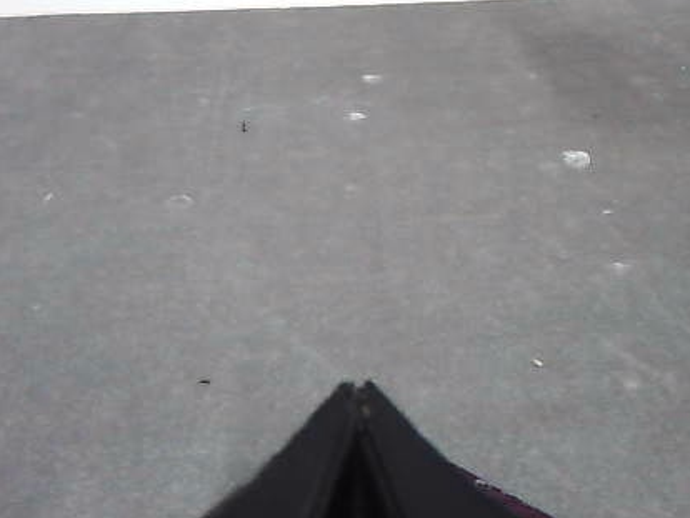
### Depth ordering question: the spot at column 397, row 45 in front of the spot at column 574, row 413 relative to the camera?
No.

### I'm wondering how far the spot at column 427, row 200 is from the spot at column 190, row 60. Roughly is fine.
~29 cm.

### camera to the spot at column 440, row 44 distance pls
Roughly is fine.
~63 cm.

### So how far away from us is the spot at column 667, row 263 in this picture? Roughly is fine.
~36 cm.

